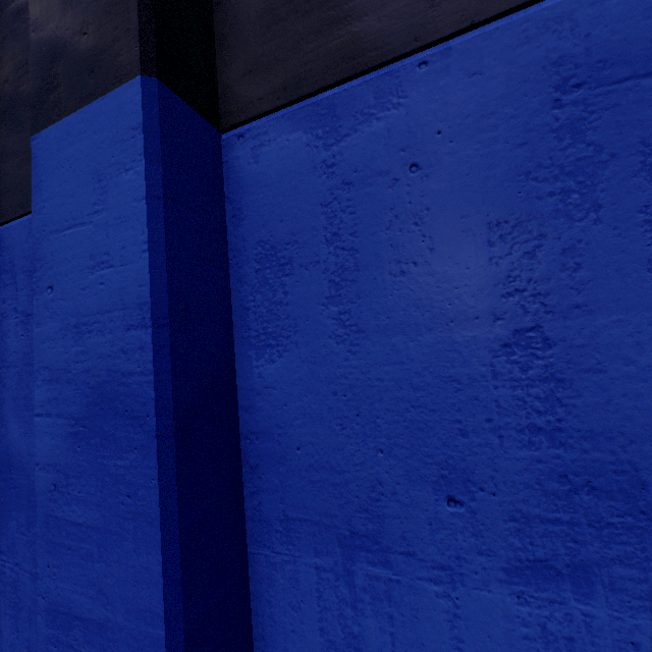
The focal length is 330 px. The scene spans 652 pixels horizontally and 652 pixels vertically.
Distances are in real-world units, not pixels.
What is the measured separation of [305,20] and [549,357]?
6.96 ft

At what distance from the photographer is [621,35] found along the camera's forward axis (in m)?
1.25

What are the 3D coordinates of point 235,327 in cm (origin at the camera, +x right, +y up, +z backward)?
(-52, -1, -189)

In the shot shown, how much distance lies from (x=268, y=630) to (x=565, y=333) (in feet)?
6.76

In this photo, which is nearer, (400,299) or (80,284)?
(400,299)

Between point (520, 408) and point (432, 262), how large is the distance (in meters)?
0.71

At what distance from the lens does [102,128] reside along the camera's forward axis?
1641mm

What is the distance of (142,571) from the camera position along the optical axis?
4.64ft

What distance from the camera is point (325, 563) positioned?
1619 mm

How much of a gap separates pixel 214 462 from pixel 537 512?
144cm

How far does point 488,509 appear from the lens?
1355 millimetres

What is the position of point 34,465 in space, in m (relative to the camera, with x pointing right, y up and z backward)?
(-2.31, -1.10, -2.58)

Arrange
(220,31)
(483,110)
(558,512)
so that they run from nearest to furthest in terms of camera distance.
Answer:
(558,512)
(483,110)
(220,31)

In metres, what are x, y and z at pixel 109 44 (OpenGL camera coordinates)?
(-1.09, 1.42, -1.65)

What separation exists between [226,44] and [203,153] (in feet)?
2.58

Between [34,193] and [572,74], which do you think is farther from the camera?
[34,193]

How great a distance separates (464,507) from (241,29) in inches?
112

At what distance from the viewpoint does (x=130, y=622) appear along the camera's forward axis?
1427 mm

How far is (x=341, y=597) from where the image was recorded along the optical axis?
1580mm

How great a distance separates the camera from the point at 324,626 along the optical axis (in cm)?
161

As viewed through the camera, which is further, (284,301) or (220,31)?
(220,31)

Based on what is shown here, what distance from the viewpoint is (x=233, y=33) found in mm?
1982

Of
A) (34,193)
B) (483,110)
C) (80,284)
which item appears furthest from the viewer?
(34,193)
